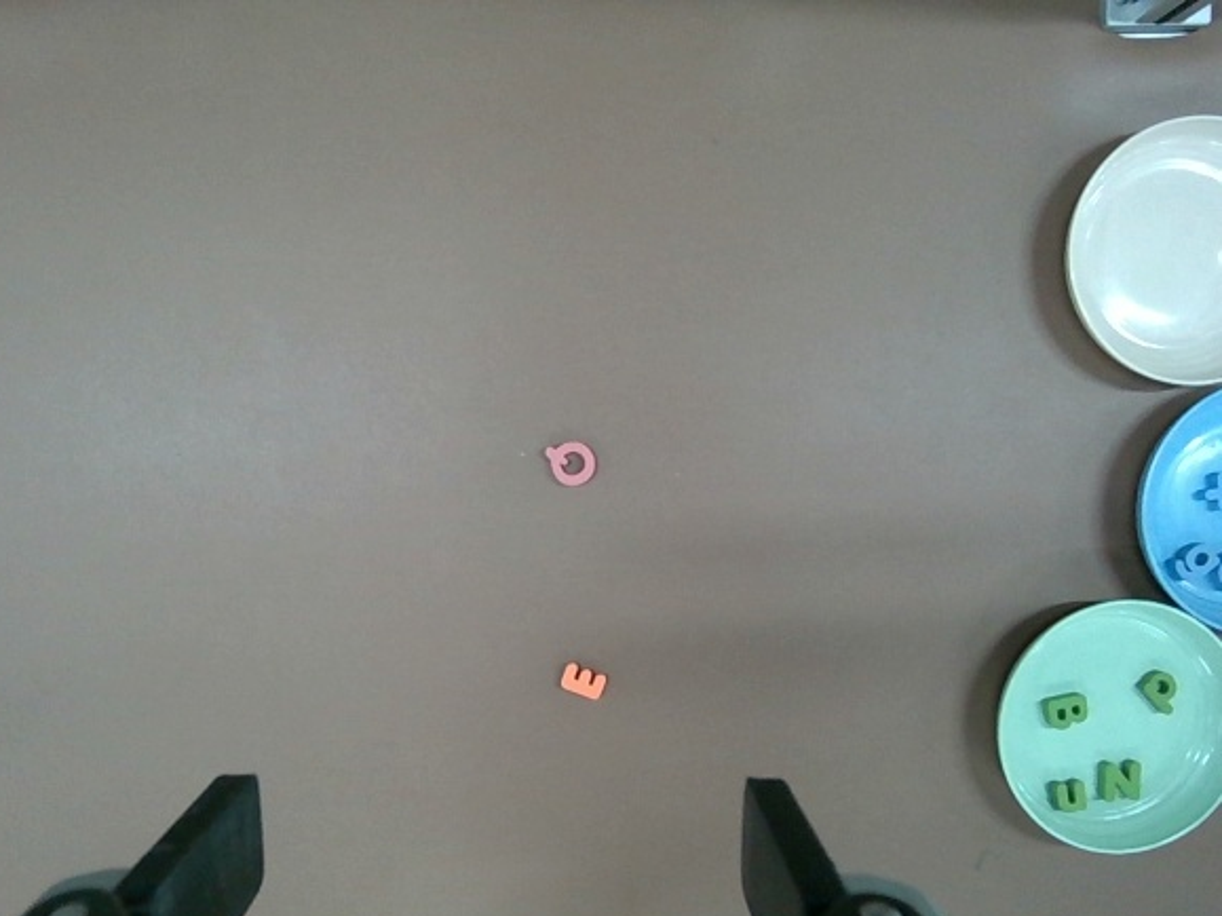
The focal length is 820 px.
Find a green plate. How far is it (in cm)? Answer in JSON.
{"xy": [1117, 691], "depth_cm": 64.5}
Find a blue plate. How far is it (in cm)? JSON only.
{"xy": [1182, 480], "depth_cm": 63.5}
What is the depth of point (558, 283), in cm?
61.8
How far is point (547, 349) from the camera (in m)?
0.62
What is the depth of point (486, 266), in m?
0.61
